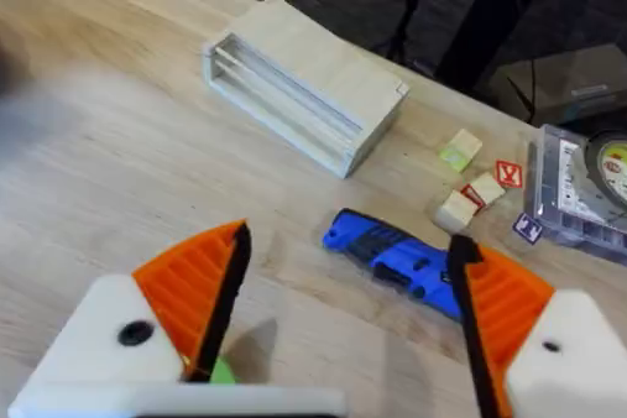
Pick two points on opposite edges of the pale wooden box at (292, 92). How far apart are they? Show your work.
Physical size ≈ 11.8 cm
Opposite edges: (269, 127), (331, 35)
Size in pixels = √((331 − 269)² + (127 − 35)²) = 111 px
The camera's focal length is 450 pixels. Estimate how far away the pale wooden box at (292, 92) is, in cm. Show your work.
Distance = focal length × physical size ÷ size in pixels = 450 × 11.8 ÷ 111 = 47.8 cm
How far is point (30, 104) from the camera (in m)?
0.431
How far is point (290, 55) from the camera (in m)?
0.458
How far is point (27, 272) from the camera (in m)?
0.367
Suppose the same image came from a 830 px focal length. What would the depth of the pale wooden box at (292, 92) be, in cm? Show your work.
Distance = focal length × physical size ÷ size in pixels = 830 × 11.8 ÷ 111 = 88.2 cm
